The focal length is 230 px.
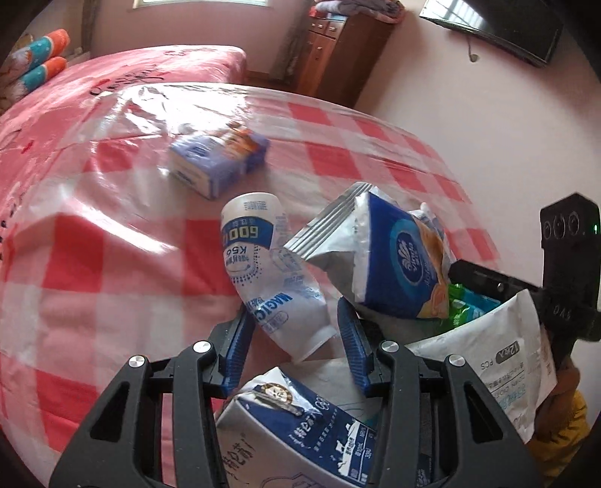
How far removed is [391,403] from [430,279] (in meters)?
0.07

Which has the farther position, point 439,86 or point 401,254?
point 439,86

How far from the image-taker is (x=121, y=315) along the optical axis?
0.10 meters

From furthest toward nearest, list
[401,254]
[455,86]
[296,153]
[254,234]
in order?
1. [455,86]
2. [296,153]
3. [254,234]
4. [401,254]

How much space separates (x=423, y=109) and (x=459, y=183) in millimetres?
745

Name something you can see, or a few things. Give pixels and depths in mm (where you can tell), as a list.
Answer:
- yellow sleeve (564,432)
- milk carton (293,420)
- white wipes pack (500,360)
- wooden cabinet (338,49): 1000 mm
- blue tissue pack (398,270): 92 mm
- small blue box (214,161): 145 mm

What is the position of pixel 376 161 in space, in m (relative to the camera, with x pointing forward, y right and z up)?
(0.265, 0.101, 0.105)

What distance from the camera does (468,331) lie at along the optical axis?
9.0cm

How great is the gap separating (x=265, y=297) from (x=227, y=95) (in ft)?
0.93

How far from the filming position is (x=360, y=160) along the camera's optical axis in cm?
25.2

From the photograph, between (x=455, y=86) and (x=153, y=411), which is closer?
(x=153, y=411)

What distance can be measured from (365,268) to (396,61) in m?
1.46

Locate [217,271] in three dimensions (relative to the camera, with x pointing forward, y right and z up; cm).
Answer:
(13.1, -4.7, -1.6)

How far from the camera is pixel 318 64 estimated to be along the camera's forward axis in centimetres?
120.3

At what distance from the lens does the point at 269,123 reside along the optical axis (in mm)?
238

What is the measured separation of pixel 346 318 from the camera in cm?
9.6

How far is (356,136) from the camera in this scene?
289mm

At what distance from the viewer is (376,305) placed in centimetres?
8.7
